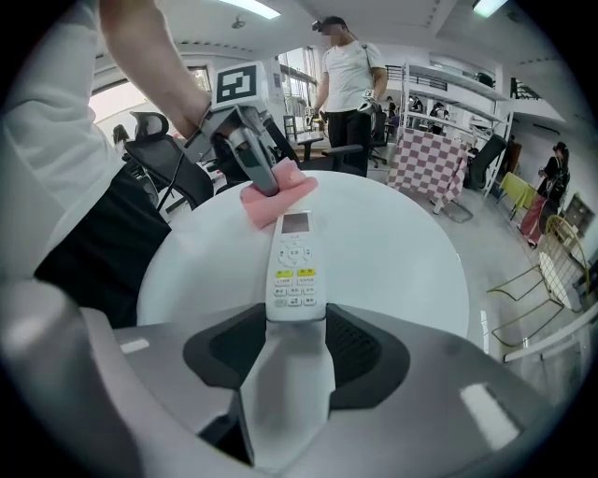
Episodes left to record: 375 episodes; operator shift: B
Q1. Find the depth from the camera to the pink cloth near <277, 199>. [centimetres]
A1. 20.3 cm

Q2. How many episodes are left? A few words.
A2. 375 episodes

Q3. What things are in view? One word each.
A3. Remote, cloth, table, grippers, chairs, people, shelves, lights

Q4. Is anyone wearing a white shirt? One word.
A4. Yes

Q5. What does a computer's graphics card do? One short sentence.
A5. It produces the images shown on the screen.

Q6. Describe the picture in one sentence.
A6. A gripper holds a white remote control over a round white table while another gripper holds a pink cloth, with people, chairs and shelves in the room behind.

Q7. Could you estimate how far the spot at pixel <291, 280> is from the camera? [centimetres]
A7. 11.9 cm

